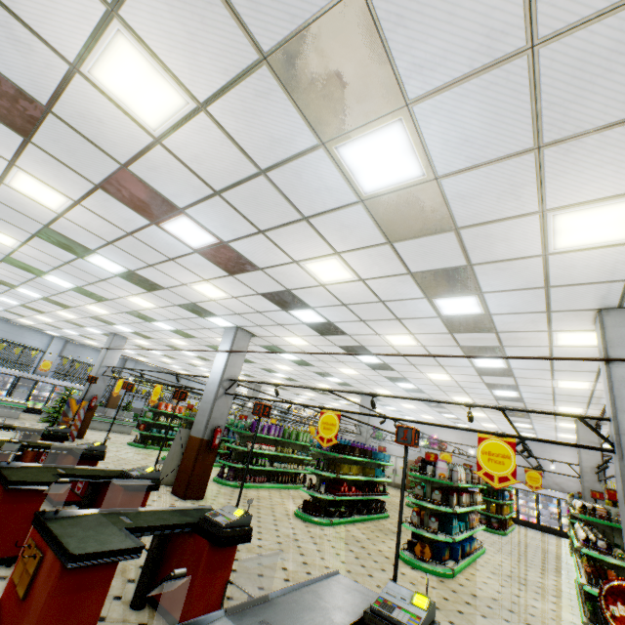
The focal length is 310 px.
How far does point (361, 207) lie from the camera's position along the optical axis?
397cm

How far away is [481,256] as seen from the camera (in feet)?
14.3

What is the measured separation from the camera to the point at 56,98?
339cm

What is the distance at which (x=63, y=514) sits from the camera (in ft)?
10.7

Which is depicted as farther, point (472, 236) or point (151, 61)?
point (472, 236)

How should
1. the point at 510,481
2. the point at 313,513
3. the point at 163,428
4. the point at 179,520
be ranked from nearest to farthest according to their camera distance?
the point at 179,520, the point at 510,481, the point at 313,513, the point at 163,428

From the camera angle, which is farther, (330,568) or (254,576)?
(330,568)

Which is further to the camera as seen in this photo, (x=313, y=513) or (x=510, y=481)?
(x=313, y=513)

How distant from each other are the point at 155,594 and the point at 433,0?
6.25 meters

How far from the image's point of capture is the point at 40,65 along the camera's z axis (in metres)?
3.08

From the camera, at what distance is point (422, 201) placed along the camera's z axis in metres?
3.67

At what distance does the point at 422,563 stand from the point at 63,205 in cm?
1032

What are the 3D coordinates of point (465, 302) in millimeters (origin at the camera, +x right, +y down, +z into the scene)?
(2755, -185, 5633)

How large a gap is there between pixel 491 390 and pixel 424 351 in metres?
4.27

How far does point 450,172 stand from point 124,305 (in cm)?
1077

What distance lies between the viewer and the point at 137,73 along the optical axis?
2.95 metres

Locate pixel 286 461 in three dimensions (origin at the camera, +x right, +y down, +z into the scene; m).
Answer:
(-1.20, 6.88, 14.45)

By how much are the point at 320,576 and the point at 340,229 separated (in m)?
4.04

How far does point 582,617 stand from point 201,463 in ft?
29.3

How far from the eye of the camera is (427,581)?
2631 mm

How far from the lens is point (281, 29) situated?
7.83 ft

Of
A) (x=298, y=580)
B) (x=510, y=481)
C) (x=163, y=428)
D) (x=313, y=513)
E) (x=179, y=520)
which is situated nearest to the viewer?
(x=179, y=520)

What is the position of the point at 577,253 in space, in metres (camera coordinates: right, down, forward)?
(3.33, -0.74, 3.93)
